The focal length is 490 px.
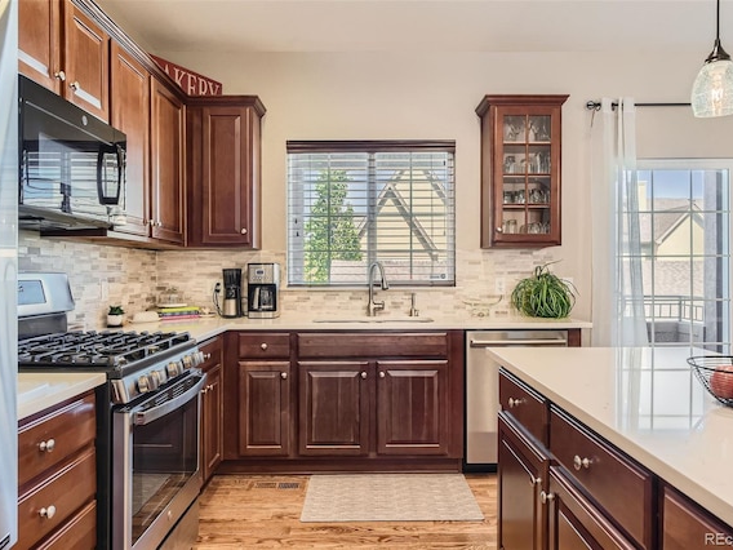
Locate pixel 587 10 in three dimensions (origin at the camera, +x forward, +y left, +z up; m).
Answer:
(2.94, -1.34, 1.60)

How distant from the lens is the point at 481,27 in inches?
124

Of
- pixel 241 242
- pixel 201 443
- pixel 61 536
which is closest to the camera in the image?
pixel 61 536

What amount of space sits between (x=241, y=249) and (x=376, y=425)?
146 cm

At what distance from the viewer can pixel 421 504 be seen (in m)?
2.58

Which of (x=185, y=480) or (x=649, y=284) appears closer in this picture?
(x=185, y=480)

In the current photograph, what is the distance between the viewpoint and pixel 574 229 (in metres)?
3.51

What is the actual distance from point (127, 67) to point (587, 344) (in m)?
3.27

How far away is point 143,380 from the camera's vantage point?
1671 mm

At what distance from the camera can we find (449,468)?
9.81ft

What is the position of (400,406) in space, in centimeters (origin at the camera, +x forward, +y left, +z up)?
(294, -21, -79)

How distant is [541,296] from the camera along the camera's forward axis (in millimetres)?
3281

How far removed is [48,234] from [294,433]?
1665 mm

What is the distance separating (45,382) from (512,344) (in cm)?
237

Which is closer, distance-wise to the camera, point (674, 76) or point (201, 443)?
point (201, 443)

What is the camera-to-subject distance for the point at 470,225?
351cm

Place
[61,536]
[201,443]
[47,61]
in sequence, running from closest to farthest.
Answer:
1. [61,536]
2. [47,61]
3. [201,443]

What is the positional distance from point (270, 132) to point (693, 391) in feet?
9.95

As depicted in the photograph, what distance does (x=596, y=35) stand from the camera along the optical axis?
10.7 feet

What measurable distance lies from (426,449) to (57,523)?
2035 mm

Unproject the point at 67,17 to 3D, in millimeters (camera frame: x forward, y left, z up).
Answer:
(1956, 1181, 1019)

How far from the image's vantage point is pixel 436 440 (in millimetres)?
2932

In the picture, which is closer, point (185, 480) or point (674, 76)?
point (185, 480)
